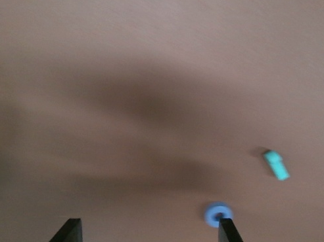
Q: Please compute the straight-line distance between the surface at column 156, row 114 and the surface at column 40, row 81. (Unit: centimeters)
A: 9.6
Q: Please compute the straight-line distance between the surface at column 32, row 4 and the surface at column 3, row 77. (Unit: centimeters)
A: 6.0
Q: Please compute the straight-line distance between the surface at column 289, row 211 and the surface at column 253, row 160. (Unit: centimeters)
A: 7.2
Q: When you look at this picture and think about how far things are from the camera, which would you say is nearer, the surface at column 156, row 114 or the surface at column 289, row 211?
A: surface at column 156, row 114
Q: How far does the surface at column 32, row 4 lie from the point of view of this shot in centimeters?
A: 18.7
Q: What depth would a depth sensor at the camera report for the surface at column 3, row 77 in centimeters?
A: 20.1
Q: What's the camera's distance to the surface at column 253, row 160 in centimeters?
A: 22.9
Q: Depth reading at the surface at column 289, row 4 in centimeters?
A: 19.2
